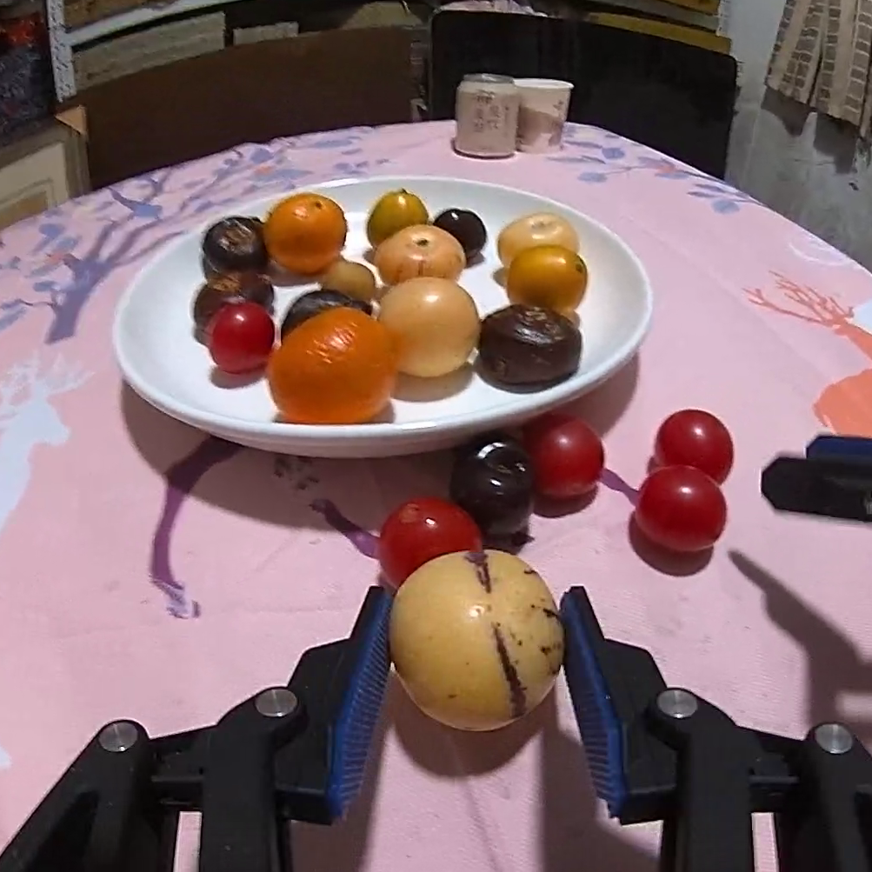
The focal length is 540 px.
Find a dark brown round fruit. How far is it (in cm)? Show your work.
Pixel: (528, 347)
Opposite edges: (478, 343), (581, 352)
Apparent size = √((581 - 478)² + (352 - 343)²) = 103 px
Physical size ≈ 4.1 cm
Distance = focal length · physical size / apparent size = 540 · 4.1 / 103 = 21.5 cm
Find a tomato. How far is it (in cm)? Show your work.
Pixel: (422, 531)
Opposite edges: (379, 553), (468, 515)
Apparent size = √((468 - 379)² + (553 - 515)²) = 97 px
Physical size ≈ 2.6 cm
Distance = focal length · physical size / apparent size = 540 · 2.6 / 97 = 14.5 cm
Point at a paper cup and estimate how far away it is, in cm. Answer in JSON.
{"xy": [542, 96], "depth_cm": 46.8}
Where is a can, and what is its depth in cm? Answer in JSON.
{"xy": [489, 100], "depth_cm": 44.6}
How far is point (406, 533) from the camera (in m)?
0.14
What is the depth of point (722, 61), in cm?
116.4
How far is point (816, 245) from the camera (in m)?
0.39
